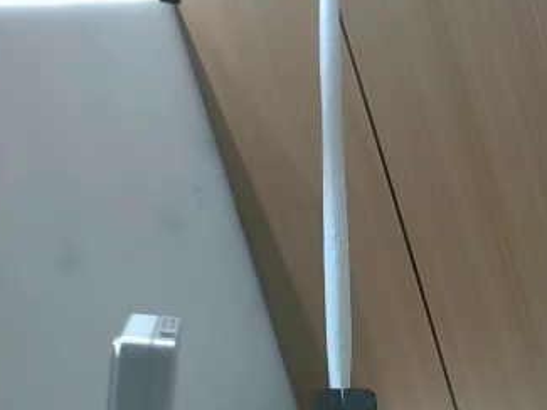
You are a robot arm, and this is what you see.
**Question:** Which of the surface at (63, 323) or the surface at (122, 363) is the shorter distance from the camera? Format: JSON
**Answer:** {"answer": "surface at (122, 363)"}

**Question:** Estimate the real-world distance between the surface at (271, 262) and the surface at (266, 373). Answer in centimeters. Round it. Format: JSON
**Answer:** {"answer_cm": 17}

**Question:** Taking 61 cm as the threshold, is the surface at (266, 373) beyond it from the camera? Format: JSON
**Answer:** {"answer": true}

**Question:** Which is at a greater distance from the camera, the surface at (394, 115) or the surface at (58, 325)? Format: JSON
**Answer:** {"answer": "surface at (58, 325)"}

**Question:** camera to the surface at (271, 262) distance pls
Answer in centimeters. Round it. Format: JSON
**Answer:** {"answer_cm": 96}

